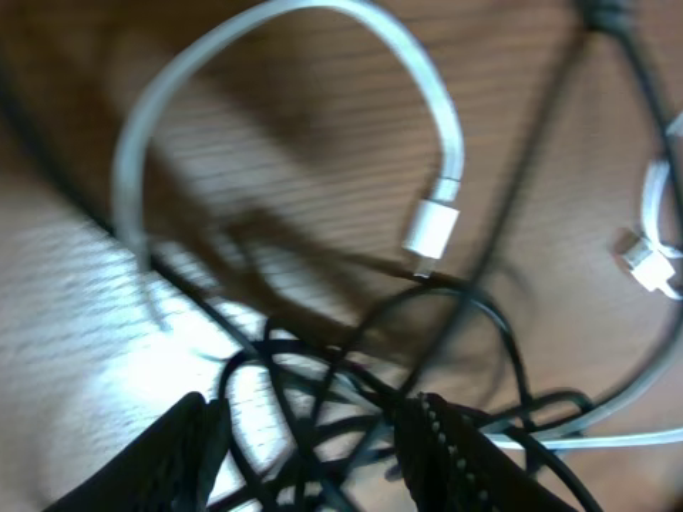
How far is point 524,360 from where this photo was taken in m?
0.213

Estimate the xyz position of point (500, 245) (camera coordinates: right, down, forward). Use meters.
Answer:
(0.059, -0.004, 0.176)

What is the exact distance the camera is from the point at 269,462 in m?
0.172

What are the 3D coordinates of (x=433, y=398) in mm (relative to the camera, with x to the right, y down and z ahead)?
(18, 28, 90)

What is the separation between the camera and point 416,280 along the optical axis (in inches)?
6.56

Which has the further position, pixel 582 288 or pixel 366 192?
pixel 582 288

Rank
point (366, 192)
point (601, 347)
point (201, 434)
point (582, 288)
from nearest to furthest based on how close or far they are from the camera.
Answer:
point (201, 434)
point (366, 192)
point (582, 288)
point (601, 347)

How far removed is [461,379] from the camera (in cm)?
20.1

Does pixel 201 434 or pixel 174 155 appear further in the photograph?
pixel 174 155

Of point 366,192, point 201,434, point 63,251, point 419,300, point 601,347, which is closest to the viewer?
point 201,434

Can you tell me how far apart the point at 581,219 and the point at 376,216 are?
0.305 feet

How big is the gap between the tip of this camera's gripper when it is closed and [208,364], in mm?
63

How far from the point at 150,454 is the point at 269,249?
3.10 inches

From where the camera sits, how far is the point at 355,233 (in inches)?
5.82

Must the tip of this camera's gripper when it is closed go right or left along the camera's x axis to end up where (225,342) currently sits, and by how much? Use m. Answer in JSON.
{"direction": "left", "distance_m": 0.030}

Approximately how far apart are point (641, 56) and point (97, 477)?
19.8 centimetres

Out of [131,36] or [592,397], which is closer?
[131,36]

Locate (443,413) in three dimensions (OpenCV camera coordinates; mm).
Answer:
(18, 28, 83)

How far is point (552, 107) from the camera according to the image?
0.158m

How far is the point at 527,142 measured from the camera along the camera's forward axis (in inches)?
6.31

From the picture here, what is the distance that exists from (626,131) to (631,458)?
232 mm

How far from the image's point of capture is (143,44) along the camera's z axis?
0.102 meters

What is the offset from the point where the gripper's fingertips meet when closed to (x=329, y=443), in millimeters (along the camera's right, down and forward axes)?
(2, 38, 83)

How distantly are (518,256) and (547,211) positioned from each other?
0.020 m

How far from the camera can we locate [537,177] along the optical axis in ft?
0.554

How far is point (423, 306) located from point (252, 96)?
0.320 feet

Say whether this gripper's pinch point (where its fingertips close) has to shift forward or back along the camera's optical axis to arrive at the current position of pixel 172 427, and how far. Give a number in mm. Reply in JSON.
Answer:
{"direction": "back", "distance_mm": 20}
